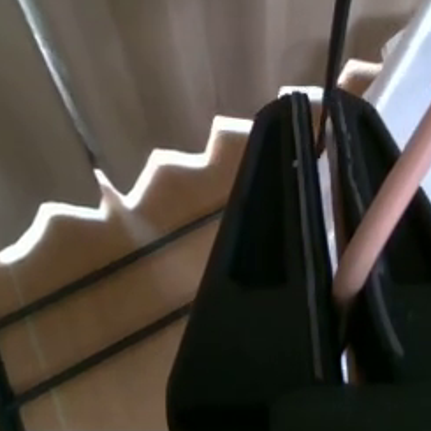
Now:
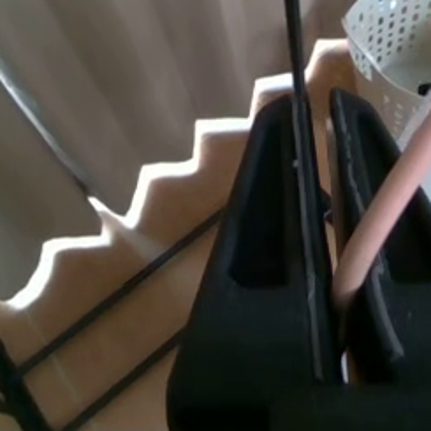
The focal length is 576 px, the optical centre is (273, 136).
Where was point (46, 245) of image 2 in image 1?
[43, 207]
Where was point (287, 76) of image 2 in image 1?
[315, 88]
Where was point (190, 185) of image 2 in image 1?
[197, 178]
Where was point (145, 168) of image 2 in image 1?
[156, 152]
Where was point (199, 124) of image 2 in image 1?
[218, 120]
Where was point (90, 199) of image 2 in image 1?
[96, 171]
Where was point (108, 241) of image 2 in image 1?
[104, 217]
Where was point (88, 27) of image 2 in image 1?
[132, 3]
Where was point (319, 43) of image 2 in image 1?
[352, 62]
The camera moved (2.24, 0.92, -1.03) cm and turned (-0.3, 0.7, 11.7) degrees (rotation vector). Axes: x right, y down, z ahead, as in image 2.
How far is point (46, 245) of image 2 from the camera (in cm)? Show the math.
Same point in image 1: (43, 207)
Lens distortion: small
Corrected for the turn = (43, 207) rotated by (0.3, -0.7, -11.7) degrees = (54, 250)
Shift in x = 54 - 46 = 8 px, too small to triangulate
Estimated depth ≈ 129.5 cm
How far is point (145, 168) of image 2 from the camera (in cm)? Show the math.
Same point in image 1: (156, 152)
Lens distortion: small
Corrected for the turn = (156, 152) rotated by (0.3, -0.7, -11.7) degrees = (154, 173)
Shift in x = 154 - 145 = 9 px, too small to triangulate
Estimated depth ≈ 138.2 cm
